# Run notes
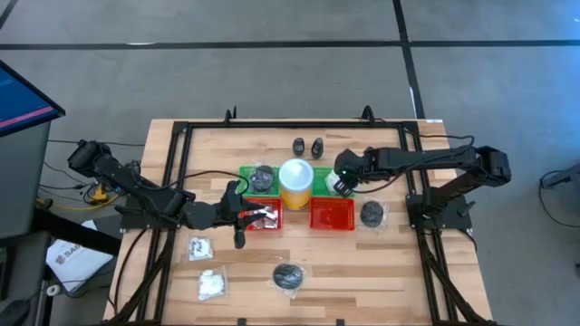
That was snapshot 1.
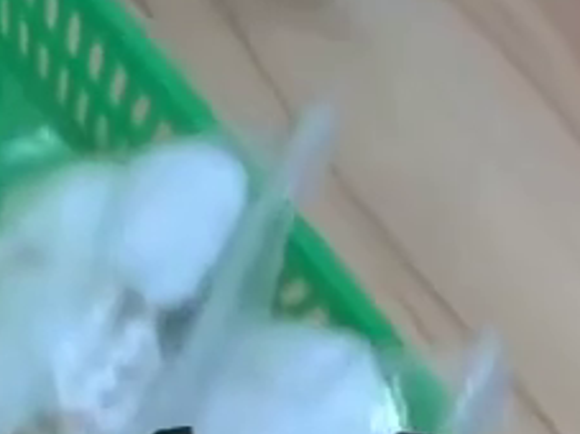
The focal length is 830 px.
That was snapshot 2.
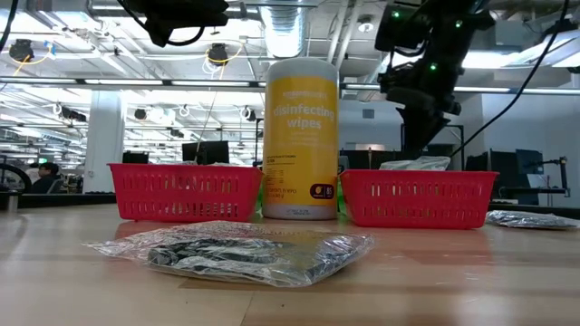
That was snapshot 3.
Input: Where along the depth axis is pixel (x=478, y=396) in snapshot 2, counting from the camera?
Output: 8.7 inches
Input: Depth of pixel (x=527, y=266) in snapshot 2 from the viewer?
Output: 9.1 inches
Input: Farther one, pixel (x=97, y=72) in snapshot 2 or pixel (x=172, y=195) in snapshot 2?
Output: Pixel (x=97, y=72) in snapshot 2
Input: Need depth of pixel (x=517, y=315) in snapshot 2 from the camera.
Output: 9.0 inches
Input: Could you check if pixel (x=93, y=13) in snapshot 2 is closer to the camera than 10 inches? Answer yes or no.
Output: Yes
